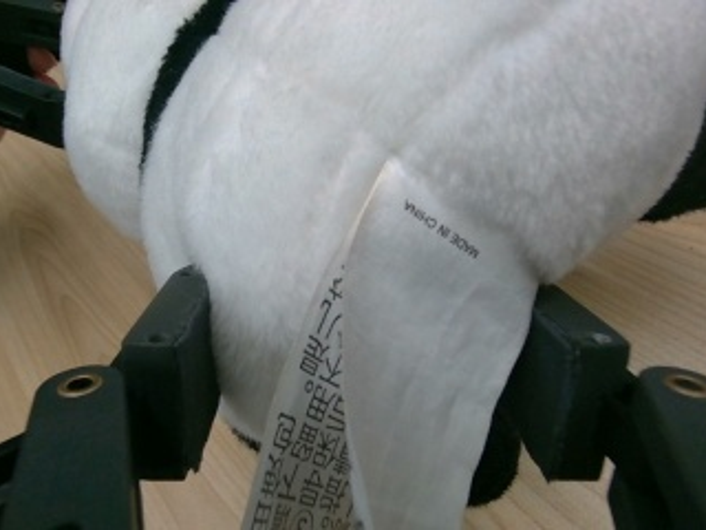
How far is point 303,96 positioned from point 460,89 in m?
0.03

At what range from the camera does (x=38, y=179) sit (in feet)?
1.14

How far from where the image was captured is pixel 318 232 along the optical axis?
92 mm

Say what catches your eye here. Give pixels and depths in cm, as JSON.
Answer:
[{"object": "sewn label", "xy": [398, 365], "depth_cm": 7.7}]

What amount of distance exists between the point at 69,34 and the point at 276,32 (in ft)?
0.26

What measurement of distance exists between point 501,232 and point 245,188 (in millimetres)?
51

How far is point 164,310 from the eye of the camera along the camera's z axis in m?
0.08

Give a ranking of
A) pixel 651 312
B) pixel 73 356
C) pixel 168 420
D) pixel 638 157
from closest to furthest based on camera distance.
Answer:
pixel 168 420 < pixel 638 157 < pixel 651 312 < pixel 73 356

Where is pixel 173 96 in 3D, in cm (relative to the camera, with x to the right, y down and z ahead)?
(-4.3, -4.1, 11.2)

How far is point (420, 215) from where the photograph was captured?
0.253 feet

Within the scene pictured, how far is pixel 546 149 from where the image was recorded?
87 mm

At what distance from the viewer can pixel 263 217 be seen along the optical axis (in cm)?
9.8

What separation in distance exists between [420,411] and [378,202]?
0.03 m

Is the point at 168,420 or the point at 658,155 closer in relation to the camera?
the point at 168,420

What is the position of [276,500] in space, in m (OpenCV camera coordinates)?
(-0.012, 0.037, 0.075)

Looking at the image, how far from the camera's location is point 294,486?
2.96 inches

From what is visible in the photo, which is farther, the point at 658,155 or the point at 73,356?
the point at 73,356

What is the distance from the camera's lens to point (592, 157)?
3.48 inches
